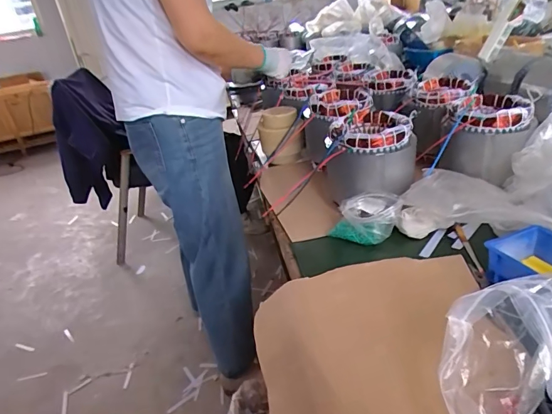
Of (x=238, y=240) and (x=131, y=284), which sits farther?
(x=131, y=284)

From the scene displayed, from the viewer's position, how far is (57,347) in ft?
5.924

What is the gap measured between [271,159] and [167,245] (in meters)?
1.523

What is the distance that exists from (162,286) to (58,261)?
0.798m

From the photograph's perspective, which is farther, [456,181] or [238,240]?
[238,240]

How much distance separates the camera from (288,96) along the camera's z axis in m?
1.116

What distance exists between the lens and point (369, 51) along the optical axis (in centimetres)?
173.2

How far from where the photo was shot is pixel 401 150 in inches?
27.00

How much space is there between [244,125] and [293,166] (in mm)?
471

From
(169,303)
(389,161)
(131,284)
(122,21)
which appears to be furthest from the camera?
(131,284)

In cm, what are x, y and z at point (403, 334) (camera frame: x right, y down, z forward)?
(17.4, 17.4, 55.4)

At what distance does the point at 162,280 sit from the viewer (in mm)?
2060

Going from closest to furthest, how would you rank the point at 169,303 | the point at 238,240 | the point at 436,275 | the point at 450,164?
1. the point at 436,275
2. the point at 450,164
3. the point at 238,240
4. the point at 169,303

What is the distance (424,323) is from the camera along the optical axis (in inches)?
21.60

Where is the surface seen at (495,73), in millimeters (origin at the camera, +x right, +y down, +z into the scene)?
(647, -395, 1199)

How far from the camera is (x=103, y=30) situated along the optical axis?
86.0 centimetres

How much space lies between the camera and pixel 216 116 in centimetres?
103.9

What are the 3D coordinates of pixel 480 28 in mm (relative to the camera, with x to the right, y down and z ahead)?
(937, -818, 1865)

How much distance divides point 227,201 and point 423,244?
50.9cm

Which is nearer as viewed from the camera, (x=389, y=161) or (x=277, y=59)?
(x=389, y=161)

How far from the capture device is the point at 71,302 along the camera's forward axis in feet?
6.682

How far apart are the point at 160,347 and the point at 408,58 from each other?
5.962 feet

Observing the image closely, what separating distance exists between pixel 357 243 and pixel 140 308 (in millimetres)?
1538
